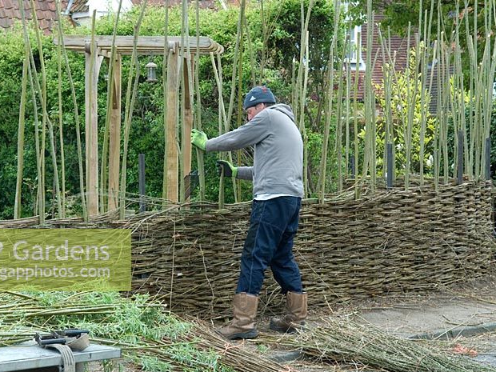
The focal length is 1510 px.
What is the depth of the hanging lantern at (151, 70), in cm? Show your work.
Opposite edges: (151, 61), (151, 82)
Real span ≈ 20.3 cm
Span in the image = 82 - 61 = 21 px
Depth = focal length · real span / span in the image = 1510 · 20.3 / 21 = 1459.7 cm
